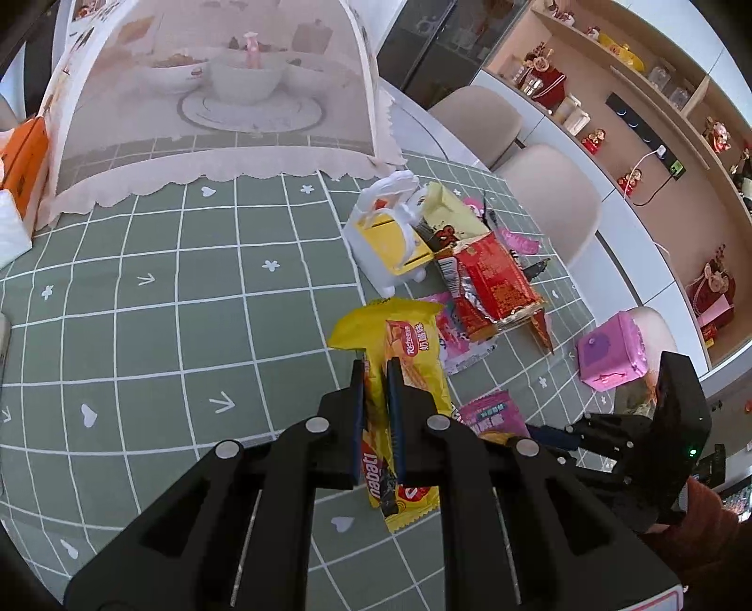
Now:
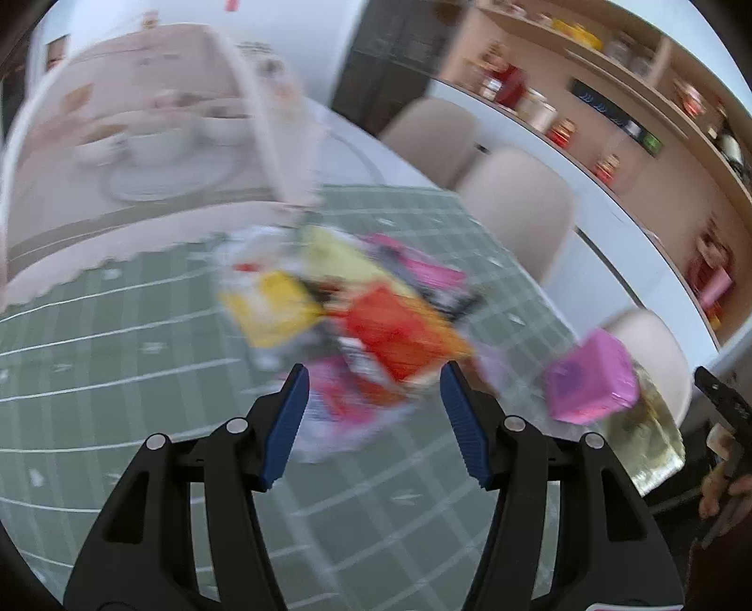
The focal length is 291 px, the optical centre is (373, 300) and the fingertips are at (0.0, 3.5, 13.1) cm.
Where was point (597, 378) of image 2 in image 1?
[621, 349]
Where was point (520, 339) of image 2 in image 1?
[558, 311]
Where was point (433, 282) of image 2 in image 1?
[513, 246]
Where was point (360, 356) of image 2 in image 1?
[470, 293]
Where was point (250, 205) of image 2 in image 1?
[348, 153]
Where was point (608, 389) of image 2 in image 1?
[630, 359]
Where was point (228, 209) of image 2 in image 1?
[328, 152]
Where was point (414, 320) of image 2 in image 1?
[513, 270]
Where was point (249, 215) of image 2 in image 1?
[348, 162]
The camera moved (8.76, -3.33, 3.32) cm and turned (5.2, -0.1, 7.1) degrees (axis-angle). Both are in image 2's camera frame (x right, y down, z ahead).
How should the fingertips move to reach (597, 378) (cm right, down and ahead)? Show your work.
In image 1: (621, 349)
Lens distortion: too large to triangulate
Depth by eye ~ 21.3 cm
Right of the camera ~ 21.9 cm
Down from the camera ~ 7.6 cm
From the fingertips = (right, down, depth) - fingertips = (21.9, 7.6, 21.3) - (0.0, 3.5, 13.1) = (21.9, 4.1, 8.2) cm
Between the fingers? no
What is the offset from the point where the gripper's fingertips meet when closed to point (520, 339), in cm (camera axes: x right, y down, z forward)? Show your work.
In image 1: (558, 311)
Lens distortion: too large to triangulate
Depth by eye ~ 31.8 cm
Right of the camera ~ 17.8 cm
Down from the camera ~ 4.8 cm
From the fingertips = (right, down, depth) - fingertips = (17.8, 4.8, 31.8) - (0.0, 3.5, 13.1) = (17.8, 1.3, 18.7) cm
Between the fingers? no
